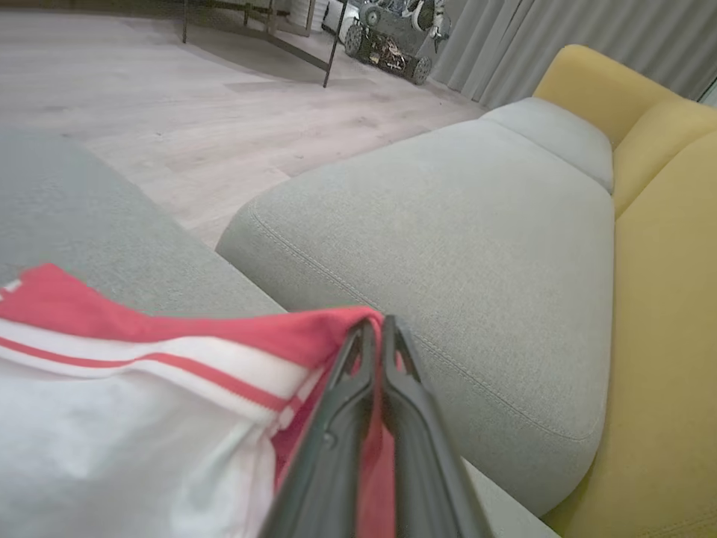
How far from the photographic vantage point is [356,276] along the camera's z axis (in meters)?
0.446

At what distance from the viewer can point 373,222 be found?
509mm

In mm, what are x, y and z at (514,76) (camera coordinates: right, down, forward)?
(1260, -1546, 3012)

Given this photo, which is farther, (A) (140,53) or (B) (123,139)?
(A) (140,53)

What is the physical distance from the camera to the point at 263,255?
472mm

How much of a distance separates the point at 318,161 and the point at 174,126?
19.03 inches

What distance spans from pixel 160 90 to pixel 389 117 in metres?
1.121

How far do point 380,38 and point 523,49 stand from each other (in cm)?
112.4

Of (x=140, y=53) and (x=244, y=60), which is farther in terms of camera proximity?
(x=244, y=60)

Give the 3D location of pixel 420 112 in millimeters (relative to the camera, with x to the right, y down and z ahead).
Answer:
(394, -980, 2379)

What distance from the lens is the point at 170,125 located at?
1.256m

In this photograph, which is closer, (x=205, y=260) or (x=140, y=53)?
(x=205, y=260)

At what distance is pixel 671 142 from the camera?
1114 millimetres

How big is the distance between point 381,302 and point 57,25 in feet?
6.637

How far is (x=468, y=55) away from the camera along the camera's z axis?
10.244 feet

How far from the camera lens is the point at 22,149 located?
396 mm

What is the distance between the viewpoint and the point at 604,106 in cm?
206.2

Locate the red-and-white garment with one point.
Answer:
(120, 388)
